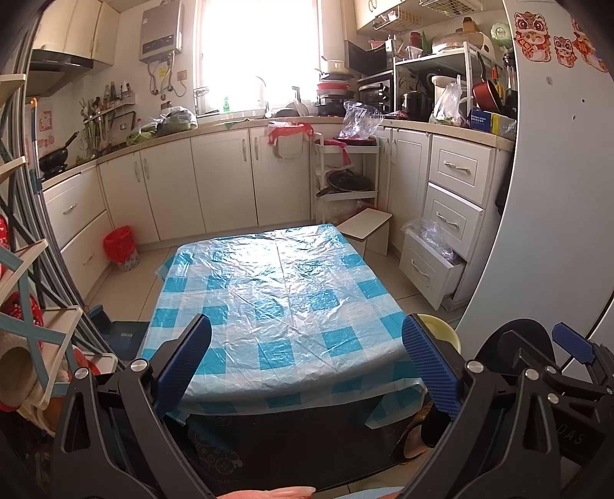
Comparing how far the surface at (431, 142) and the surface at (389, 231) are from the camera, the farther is the surface at (389, 231).
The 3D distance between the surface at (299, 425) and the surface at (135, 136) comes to 66.9 in.
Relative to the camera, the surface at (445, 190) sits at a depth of 32.2 in.
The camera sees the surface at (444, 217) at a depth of 33.4 in.
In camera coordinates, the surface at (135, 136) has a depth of 42.3 in.
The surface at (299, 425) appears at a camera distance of 22.4 in.
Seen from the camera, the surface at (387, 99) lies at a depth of 49.4 in.
